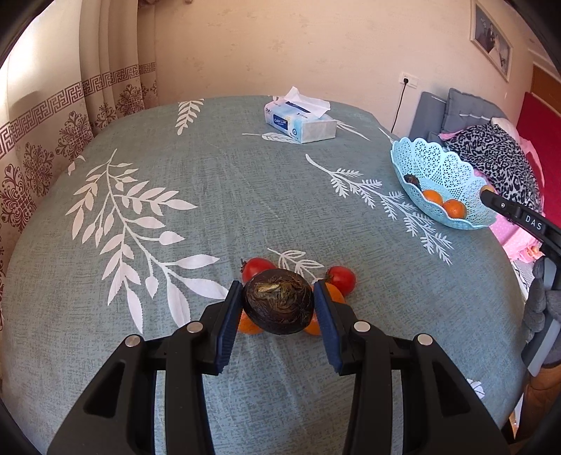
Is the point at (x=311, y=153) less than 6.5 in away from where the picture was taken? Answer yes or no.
no

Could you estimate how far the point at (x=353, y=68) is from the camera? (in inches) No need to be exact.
about 37 in

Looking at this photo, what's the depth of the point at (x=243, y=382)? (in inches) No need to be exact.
about 5 in

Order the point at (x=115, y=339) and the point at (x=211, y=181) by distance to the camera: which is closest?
the point at (x=115, y=339)

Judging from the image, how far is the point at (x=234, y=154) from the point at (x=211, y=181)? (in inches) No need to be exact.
about 3 in

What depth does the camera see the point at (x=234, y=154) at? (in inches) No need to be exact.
about 13 in

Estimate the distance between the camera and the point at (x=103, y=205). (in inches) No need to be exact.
about 9 in

